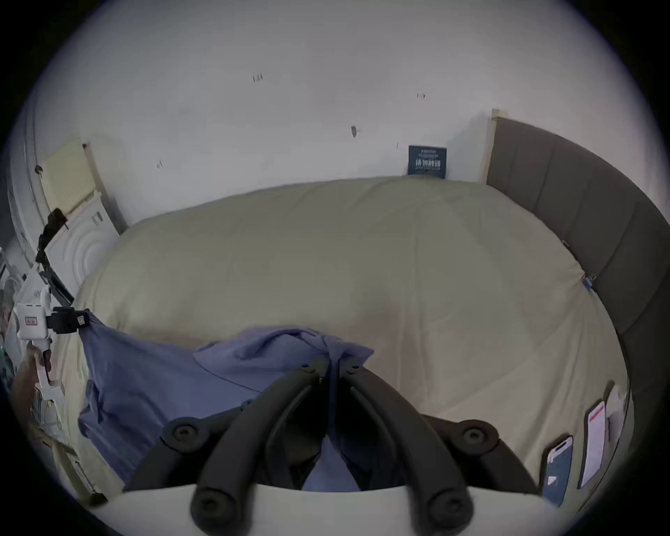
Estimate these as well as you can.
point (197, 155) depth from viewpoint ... 66.2cm
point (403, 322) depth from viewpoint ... 26.0cm
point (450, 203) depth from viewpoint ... 49.1cm
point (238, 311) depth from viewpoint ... 30.4cm
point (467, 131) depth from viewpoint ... 58.4cm
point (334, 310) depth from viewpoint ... 29.0cm
